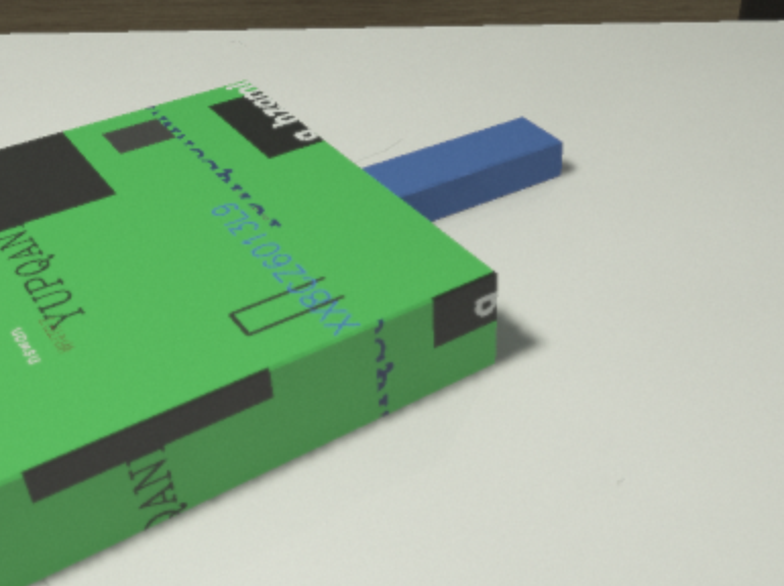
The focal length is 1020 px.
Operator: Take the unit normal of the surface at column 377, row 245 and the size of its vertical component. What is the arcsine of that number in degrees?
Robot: 90
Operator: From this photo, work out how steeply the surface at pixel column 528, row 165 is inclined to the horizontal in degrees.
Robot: 89
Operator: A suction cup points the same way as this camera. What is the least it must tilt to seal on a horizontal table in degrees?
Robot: 53
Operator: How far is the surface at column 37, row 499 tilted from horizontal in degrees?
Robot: 90
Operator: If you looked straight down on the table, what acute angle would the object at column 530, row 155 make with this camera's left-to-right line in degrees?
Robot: 31
